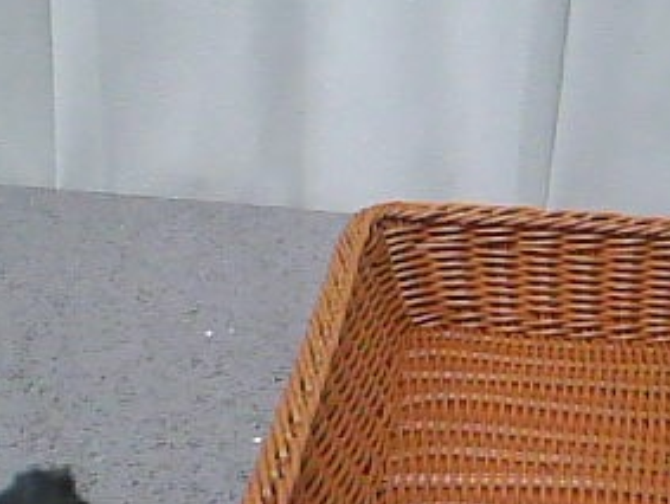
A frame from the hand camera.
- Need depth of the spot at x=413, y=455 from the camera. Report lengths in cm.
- 48.8 cm
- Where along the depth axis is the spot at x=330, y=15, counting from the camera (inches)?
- 28.6 in
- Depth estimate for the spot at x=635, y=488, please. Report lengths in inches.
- 18.4 in
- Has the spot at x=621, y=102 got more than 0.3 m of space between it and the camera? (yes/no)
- Yes
